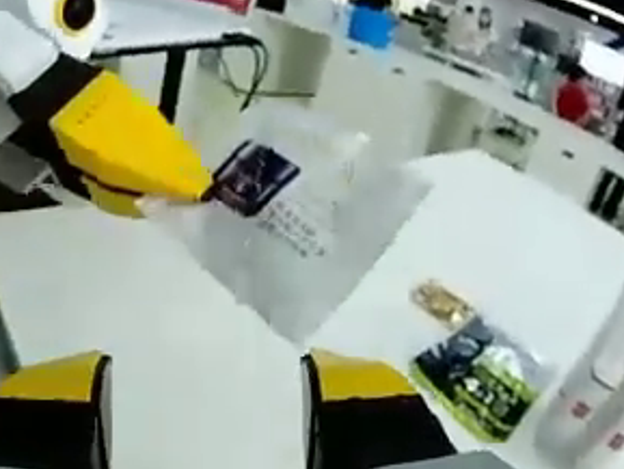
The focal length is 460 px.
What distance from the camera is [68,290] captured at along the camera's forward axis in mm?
322

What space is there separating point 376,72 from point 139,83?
1.557 meters

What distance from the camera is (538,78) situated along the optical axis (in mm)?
4919

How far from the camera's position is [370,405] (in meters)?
0.091

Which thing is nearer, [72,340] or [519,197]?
[72,340]

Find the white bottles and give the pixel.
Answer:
[622, 342]

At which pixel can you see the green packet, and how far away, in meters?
[478,379], 0.386 meters

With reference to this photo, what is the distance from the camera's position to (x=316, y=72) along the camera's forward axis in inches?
149.51

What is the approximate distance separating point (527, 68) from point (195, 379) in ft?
19.161

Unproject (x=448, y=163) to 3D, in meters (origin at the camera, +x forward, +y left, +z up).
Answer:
(0.967, -0.303, 0.145)

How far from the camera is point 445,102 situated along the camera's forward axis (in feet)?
9.607

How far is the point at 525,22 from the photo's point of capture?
4912 millimetres

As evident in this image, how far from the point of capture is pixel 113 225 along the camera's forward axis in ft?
1.356

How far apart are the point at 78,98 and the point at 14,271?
270 millimetres

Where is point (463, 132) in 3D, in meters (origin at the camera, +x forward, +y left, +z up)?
(3.359, -1.197, 0.731)

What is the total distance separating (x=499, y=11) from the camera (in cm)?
510.0

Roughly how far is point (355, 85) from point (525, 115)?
113.1cm

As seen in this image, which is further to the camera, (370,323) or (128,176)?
(370,323)

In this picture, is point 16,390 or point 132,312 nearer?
point 16,390
